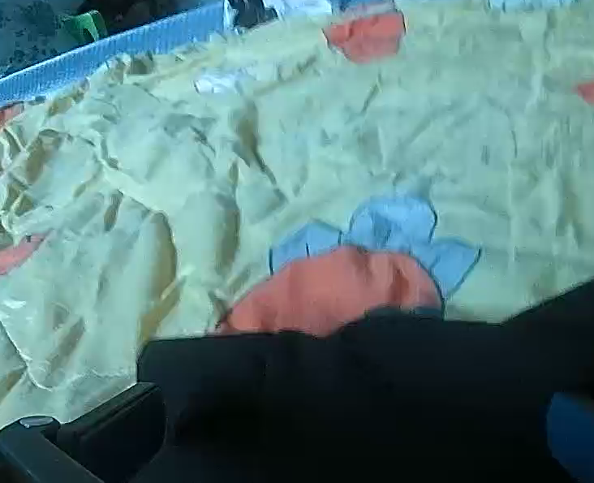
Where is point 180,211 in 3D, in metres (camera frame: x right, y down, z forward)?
(-0.065, -0.017, 0.331)

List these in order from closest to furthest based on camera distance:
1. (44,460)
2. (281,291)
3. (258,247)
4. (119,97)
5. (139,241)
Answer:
(44,460), (281,291), (258,247), (139,241), (119,97)

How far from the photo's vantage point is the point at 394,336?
15.7cm

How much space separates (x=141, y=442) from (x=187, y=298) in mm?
138

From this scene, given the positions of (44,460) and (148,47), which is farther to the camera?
(148,47)

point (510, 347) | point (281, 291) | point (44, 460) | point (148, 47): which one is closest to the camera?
point (44, 460)

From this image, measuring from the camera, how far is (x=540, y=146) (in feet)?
0.909

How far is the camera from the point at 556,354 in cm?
13.6

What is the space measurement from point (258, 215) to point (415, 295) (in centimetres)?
11.2

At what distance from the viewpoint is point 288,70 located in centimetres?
51.0

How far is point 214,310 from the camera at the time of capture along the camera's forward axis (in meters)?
0.244

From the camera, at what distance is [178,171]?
14.62 inches

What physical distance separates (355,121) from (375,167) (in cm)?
7.5

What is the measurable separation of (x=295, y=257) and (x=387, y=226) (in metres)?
0.041

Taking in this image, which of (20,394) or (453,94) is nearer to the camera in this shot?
(20,394)

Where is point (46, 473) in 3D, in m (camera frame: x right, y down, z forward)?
(-0.038, 0.034, 0.080)

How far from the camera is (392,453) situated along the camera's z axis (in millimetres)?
136

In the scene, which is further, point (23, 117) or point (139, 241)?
point (23, 117)

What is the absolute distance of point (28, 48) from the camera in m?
1.932

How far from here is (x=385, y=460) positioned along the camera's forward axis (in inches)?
5.35

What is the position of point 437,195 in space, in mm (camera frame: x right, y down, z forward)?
(62, -21, 263)

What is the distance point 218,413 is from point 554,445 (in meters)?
0.085

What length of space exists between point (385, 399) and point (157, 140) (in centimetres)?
32.1
